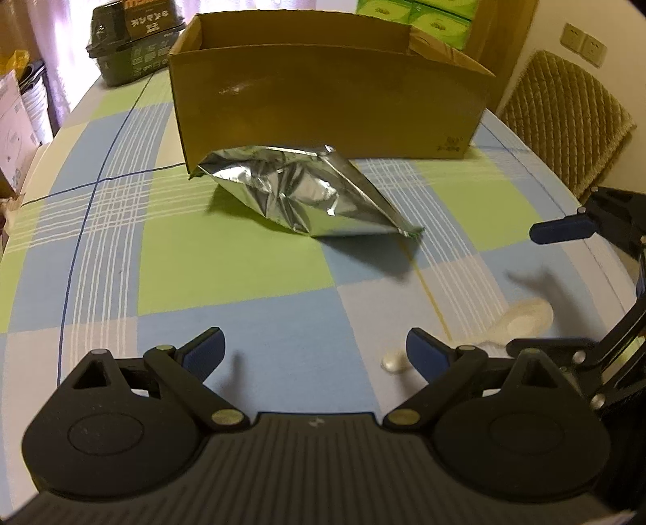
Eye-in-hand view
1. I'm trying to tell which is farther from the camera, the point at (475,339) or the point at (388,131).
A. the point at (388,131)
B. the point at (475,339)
A
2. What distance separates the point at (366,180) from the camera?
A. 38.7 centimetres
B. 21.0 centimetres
B
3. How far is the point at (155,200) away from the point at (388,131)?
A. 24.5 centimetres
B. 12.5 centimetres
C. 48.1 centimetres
A
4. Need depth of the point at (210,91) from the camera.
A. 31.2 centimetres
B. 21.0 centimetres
B
